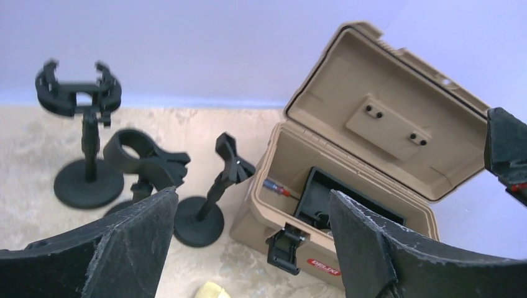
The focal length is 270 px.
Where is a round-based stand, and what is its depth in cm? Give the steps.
Location: (196, 233)
Edges: (199, 196), (199, 247)
Apparent size = 247 - 196 = 51 px
True size: about 10.5 cm
Depth = focal length * true size / apparent size = 270 * 10.5 / 51 = 55.6 cm
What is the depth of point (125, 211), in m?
0.104
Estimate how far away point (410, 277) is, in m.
0.066
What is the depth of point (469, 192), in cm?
71.2
